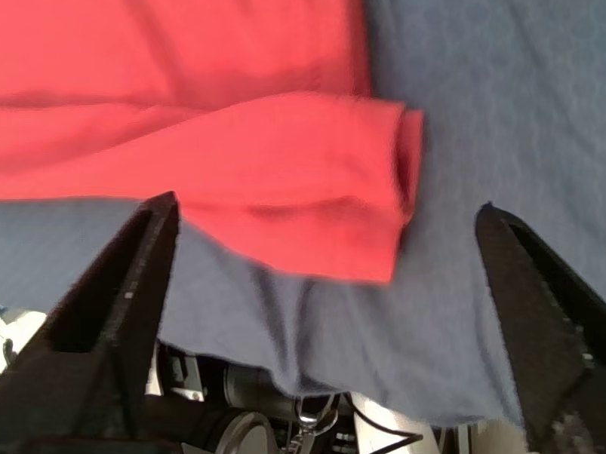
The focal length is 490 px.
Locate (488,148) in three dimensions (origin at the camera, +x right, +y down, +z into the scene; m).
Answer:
(0.062, -0.026, 0.165)

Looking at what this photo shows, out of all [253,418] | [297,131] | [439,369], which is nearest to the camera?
[297,131]

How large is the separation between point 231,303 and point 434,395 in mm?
105

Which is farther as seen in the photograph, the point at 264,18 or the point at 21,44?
the point at 21,44

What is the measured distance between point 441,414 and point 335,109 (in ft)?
0.518

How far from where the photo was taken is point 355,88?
7.00 inches

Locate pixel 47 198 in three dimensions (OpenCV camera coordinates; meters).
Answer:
(-0.137, -0.015, 0.256)

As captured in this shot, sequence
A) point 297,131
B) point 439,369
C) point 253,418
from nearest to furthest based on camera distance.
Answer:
point 297,131 < point 439,369 < point 253,418

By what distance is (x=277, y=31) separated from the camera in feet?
0.600

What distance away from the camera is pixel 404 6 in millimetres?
166

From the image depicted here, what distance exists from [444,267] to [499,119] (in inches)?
2.21

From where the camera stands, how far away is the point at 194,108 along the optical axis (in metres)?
0.205

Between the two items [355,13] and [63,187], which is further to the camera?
[63,187]

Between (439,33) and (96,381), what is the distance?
0.148 m

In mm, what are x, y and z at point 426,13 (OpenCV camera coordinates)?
(41, -71, 163)

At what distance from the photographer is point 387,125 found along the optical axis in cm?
15.5

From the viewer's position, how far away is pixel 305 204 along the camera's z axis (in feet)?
0.599

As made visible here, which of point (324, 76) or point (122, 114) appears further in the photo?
point (122, 114)

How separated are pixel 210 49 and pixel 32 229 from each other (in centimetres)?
17.8

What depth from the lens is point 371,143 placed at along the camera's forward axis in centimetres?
15.6

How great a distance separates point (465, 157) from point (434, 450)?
0.540m

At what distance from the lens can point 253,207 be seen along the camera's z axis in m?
0.192

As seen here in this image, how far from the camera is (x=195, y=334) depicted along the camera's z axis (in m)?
0.284
